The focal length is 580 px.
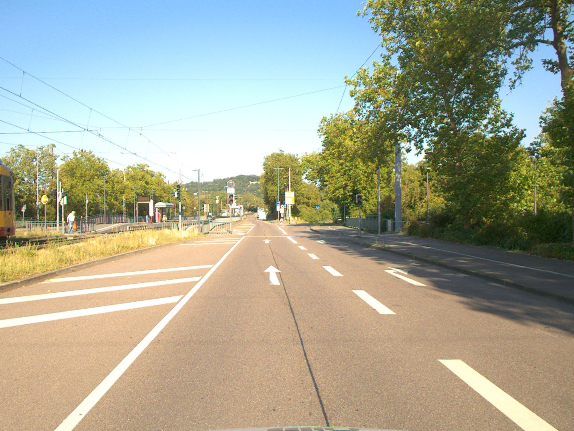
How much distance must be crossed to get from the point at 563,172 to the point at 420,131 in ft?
43.2

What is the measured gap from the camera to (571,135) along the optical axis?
744 inches

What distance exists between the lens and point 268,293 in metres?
11.3

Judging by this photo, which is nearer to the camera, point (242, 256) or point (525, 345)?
point (525, 345)

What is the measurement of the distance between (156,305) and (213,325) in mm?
2093

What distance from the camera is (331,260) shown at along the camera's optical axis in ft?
65.0

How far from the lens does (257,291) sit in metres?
11.7

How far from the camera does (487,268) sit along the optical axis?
1561 centimetres

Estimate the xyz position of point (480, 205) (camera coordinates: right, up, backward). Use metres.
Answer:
(9.33, 0.46, -27.93)

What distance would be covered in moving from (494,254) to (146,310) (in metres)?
14.2

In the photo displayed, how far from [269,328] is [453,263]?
10.9 meters

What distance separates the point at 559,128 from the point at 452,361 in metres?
16.7

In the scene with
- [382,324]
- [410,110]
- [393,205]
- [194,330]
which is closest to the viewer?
[194,330]

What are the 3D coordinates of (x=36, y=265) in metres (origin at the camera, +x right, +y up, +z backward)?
(-5.98, -1.15, -13.80)

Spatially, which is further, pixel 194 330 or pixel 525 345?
pixel 194 330

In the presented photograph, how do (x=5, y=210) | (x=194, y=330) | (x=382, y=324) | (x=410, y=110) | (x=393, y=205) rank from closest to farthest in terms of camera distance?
1. (x=194, y=330)
2. (x=382, y=324)
3. (x=5, y=210)
4. (x=410, y=110)
5. (x=393, y=205)

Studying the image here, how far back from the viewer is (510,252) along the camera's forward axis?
2031 cm

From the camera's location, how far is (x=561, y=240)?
19.0 metres

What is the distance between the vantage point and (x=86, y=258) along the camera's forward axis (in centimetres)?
1677

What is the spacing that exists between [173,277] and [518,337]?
28.3 feet

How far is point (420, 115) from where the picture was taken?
91.3 ft

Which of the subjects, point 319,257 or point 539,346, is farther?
point 319,257

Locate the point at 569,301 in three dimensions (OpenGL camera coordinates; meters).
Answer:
(5.22, -1.51, -10.75)
